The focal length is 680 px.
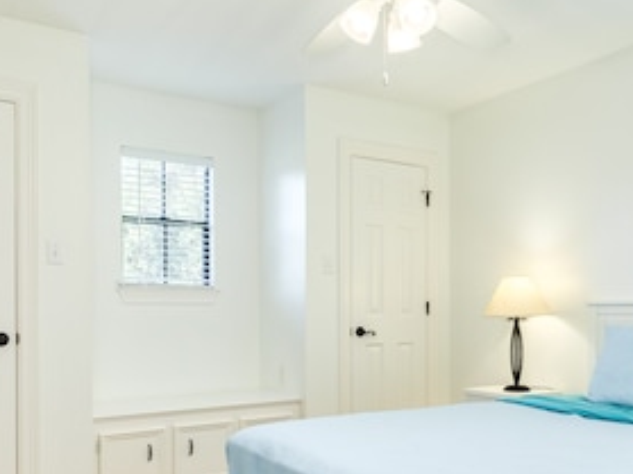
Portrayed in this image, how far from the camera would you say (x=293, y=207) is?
446 cm

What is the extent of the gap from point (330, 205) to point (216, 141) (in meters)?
0.99

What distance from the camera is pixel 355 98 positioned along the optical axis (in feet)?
15.0

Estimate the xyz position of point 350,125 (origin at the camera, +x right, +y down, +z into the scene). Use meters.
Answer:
(0.24, -0.70, 4.54)

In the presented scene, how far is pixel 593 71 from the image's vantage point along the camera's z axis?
383cm

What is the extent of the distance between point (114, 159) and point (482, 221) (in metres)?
2.41

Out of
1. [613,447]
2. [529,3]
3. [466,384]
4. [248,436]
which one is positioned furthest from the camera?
[466,384]

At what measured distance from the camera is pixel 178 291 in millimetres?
4601

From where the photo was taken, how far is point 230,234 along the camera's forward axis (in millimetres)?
4830

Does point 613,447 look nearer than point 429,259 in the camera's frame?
Yes

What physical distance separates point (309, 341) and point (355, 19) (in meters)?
2.29

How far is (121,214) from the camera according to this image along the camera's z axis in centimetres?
451

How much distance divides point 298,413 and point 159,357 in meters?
1.00

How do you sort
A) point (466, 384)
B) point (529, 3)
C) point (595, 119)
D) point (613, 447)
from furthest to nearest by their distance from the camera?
point (466, 384), point (595, 119), point (529, 3), point (613, 447)

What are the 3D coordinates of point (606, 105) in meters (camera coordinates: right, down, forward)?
(1.62, -0.72, 3.73)

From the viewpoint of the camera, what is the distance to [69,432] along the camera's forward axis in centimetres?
350

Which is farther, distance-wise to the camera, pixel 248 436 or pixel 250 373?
pixel 250 373

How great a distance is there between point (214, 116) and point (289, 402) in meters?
2.02

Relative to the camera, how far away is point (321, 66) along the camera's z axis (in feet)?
13.4

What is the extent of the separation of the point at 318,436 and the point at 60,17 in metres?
2.42

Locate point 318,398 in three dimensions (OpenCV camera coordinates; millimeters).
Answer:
(25, 1023, 4226)

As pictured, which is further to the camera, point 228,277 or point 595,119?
point 228,277

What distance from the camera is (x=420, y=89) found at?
14.6 ft
